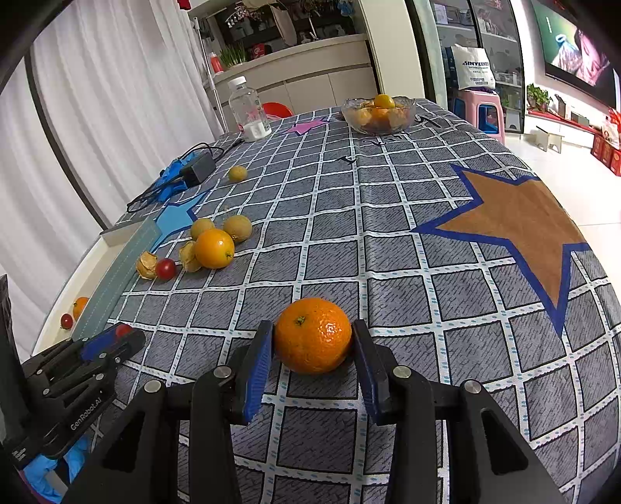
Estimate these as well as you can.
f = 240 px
Input: Along the viewing direction, how far away is the surface at column 305, row 103, in inches? Just the number.
Output: 51.8
Input: Work out how far the surface at column 297, row 318 is from the camera's viewpoint. In inches, please. Just the number.
Output: 4.2
Input: What's the distance to the surface at column 306, row 228 from the camera position, in inches? Just the number.
Output: 8.0
Input: Is the surface at column 474, row 325 set back farther from the camera than the surface at column 493, row 259? (yes/no)
Output: no
Input: Which is farther away in this picture, the surface at column 149, row 105 or the surface at column 314, row 397?
Output: surface at column 149, row 105
